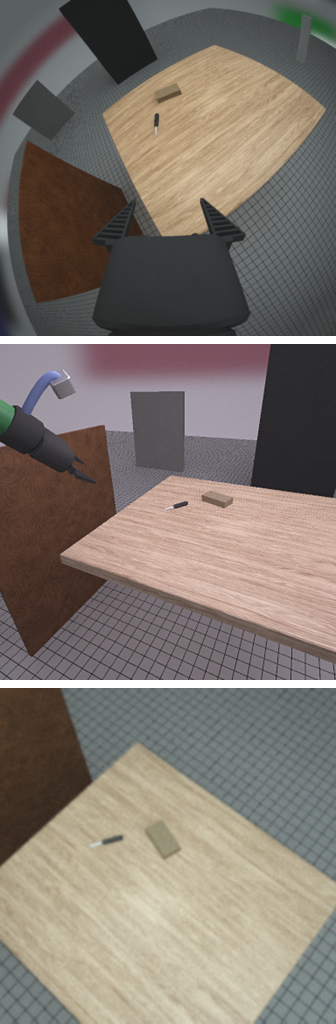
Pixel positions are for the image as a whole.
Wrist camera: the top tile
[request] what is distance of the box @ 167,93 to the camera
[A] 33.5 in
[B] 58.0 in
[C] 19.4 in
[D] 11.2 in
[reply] C
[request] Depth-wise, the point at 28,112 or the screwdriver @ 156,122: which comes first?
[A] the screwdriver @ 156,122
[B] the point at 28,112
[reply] A
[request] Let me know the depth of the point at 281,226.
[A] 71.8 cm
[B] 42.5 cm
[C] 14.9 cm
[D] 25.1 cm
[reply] A
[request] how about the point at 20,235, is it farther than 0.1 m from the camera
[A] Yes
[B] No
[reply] A
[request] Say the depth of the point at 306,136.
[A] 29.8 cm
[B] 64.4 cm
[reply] A
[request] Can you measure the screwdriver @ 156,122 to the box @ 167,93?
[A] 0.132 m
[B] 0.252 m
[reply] A
